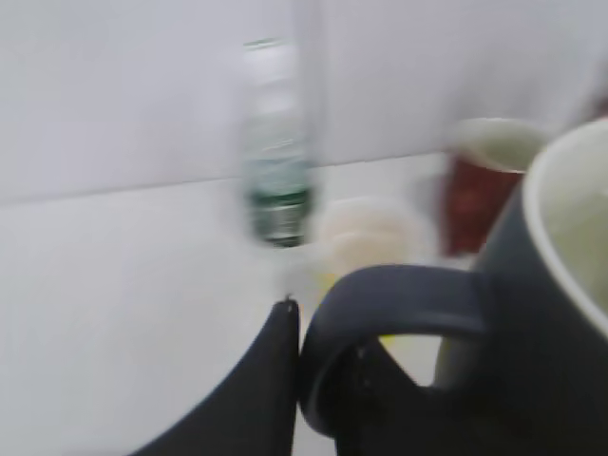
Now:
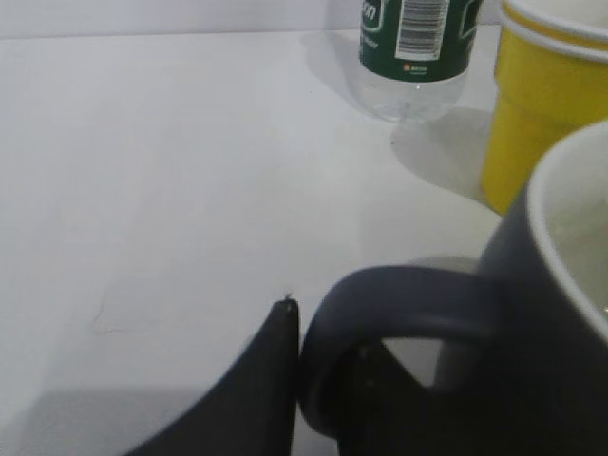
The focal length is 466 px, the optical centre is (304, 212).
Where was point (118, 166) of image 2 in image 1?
[84, 327]
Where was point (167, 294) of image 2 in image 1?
[127, 426]
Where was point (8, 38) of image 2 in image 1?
out of view
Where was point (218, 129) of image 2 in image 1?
[152, 285]
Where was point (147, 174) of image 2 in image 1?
[105, 332]
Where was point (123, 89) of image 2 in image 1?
[79, 254]
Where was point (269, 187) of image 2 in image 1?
[189, 333]
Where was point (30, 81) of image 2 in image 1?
[7, 252]
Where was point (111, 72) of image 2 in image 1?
[68, 237]
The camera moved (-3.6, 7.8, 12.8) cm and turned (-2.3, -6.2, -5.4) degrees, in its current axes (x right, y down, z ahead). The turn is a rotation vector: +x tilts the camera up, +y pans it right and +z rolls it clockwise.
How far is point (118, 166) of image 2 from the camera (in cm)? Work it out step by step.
In image 1: (84, 327)
Lens distortion: small
With the camera's turn undone = (84, 327) rotated by (2.3, 6.2, 5.4) degrees = (136, 285)
Shift in y = 285 - 166 = 119 px
Pixels from centre = 285 - 212 = 73 px
Depth = (focal length * move down - pixels from centre * move ahead) / shift = (466 * 7.8 - 73 * 12.8) / 119 = (3634.8 - 934.4) / 119 = 2700.4 / 119 = 22.7 cm
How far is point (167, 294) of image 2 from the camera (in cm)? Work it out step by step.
In image 1: (127, 426)
Lens distortion: small
With the camera's turn undone = (127, 426) rotated by (2.3, 6.2, 5.4) degrees = (168, 382)
Shift in y = 382 - 294 = 88 px
Pixels from centre = 382 - 212 = 170 px
Depth = (focal length * move down - pixels from centre * move ahead) / shift = (466 * 7.8 - 170 * 12.8) / 88 = (3634.8 - 2176) / 88 = 1458.8 / 88 = 16.6 cm
